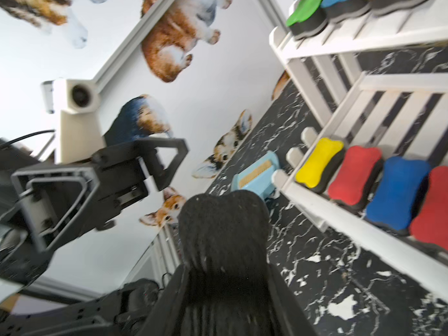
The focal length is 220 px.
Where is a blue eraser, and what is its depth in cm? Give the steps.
Location: (390, 208)
Opposite edges: (384, 226), (410, 160)
Apparent size = sqrt((410 - 384)^2 + (226 - 160)^2) = 71 px
True size ≈ 7.0 cm
Distance = focal length * true size / apparent size = 220 * 7.0 / 71 = 21.7 cm
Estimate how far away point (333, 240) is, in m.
0.372
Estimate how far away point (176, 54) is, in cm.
61.6
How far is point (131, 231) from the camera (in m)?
0.713
